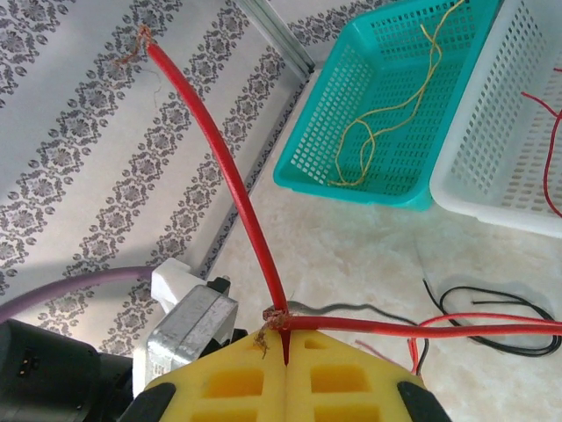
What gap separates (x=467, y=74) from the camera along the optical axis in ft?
1.36

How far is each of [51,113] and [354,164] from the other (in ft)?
1.69

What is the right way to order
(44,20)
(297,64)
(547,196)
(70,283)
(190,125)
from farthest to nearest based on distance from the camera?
(297,64), (190,125), (70,283), (44,20), (547,196)

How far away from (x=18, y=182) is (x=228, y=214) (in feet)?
1.36

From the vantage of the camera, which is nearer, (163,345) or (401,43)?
(163,345)

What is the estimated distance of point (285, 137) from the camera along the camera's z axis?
0.78 m

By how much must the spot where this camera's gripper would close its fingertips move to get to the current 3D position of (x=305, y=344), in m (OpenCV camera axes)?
(0.005, -0.005, -0.013)

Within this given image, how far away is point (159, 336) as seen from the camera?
0.466ft

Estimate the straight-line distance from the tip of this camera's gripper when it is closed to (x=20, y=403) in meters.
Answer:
0.15

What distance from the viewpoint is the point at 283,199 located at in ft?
2.28

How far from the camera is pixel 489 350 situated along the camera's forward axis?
0.37 metres

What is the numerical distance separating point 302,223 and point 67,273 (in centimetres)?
44.2

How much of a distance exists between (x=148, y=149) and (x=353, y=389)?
2.271ft

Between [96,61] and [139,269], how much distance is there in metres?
0.40

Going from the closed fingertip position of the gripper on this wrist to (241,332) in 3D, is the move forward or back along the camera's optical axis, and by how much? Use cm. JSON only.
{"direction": "forward", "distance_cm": 13.8}

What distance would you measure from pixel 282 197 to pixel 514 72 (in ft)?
1.38

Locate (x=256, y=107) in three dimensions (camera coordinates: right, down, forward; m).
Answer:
(-0.058, -0.256, 0.827)

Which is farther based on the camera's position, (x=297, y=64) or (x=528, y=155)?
(x=297, y=64)

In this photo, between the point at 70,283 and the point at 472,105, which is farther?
the point at 70,283

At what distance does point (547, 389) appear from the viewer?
331 millimetres

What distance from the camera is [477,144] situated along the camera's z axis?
1.337 ft

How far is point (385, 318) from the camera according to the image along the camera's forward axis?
18.14 inches

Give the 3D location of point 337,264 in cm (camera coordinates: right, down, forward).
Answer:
(8.9, 7.8, 54.6)

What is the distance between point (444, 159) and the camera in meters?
0.39

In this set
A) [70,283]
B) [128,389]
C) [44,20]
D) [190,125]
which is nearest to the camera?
[128,389]

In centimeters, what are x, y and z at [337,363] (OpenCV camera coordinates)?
(1.2, 3.1, 7.1)

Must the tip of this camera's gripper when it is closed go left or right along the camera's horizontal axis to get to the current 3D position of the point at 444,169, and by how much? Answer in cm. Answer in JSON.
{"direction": "right", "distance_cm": 18.2}
